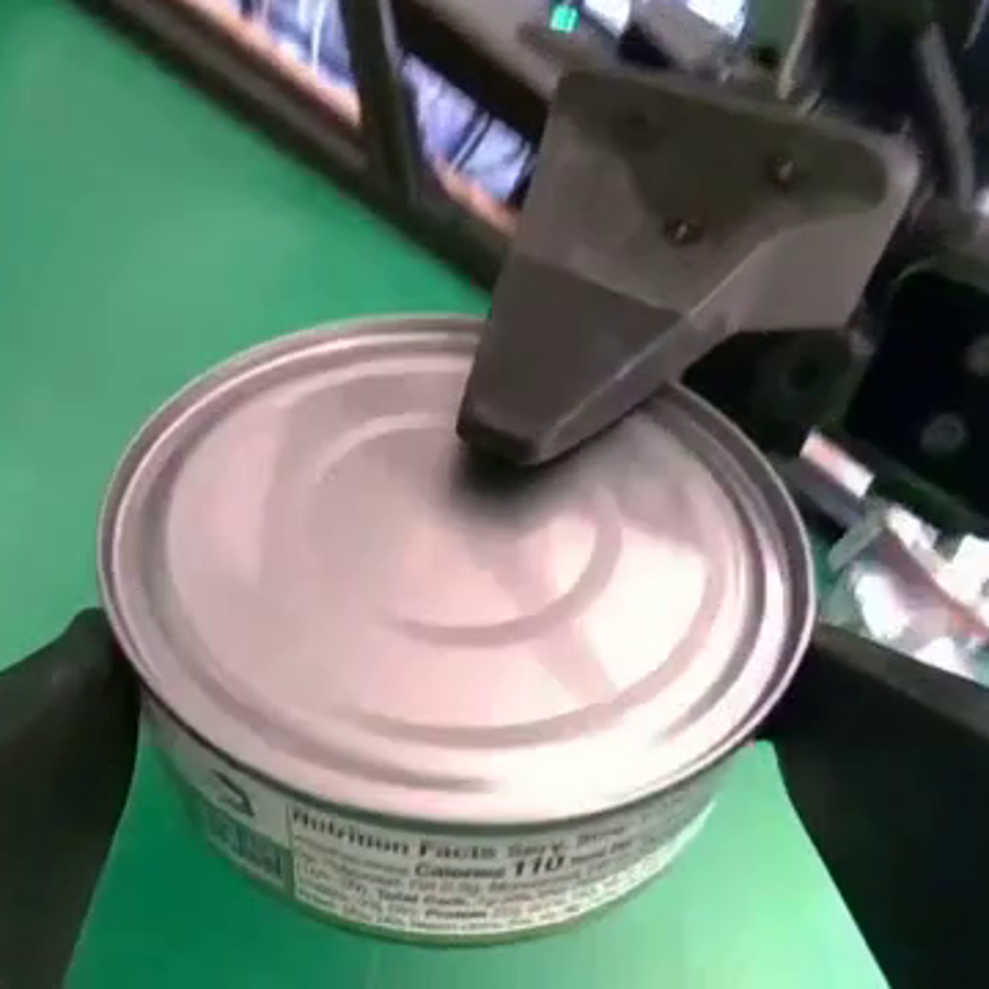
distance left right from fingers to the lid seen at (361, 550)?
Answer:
12 millimetres left
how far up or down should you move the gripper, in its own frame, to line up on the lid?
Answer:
15 millimetres up
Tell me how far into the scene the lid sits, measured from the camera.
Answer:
101 millimetres
